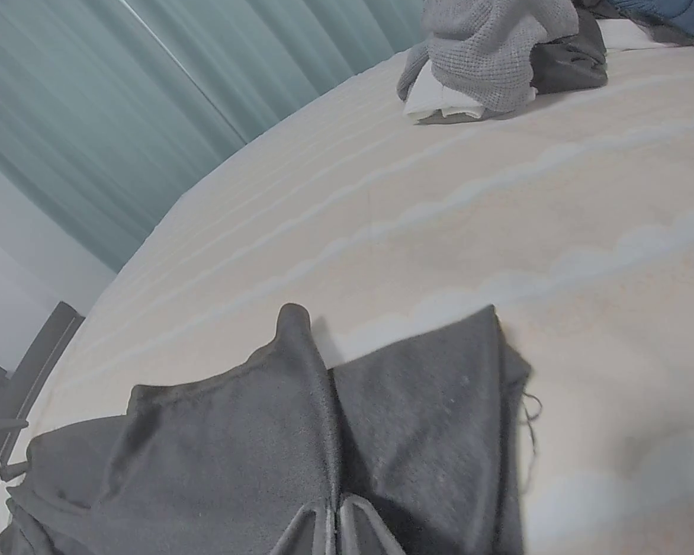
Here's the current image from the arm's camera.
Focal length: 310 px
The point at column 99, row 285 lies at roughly 203.8 cm from the camera.
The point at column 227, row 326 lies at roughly 20.5 cm from the camera.
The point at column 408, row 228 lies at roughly 17.2 cm from the camera.
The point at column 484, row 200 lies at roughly 15.8 cm from the camera.
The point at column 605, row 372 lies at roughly 7.3 cm from the camera.
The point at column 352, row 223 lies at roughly 21.0 cm from the camera.
